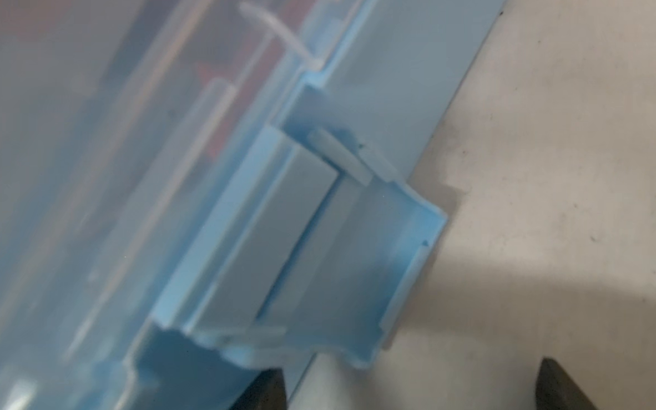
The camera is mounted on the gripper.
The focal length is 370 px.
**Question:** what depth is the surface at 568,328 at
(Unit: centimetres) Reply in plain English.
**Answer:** I'd say 9.3 centimetres.

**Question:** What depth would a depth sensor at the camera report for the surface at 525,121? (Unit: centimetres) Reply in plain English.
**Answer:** The surface at 525,121 sits about 11.2 centimetres away.

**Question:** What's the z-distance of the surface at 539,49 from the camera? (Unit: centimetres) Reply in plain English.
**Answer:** 11.5 centimetres.

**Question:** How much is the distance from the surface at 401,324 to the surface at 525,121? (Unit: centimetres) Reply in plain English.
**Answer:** Roughly 7.3 centimetres.

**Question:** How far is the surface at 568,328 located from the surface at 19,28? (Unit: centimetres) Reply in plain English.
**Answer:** 12.7 centimetres or so.

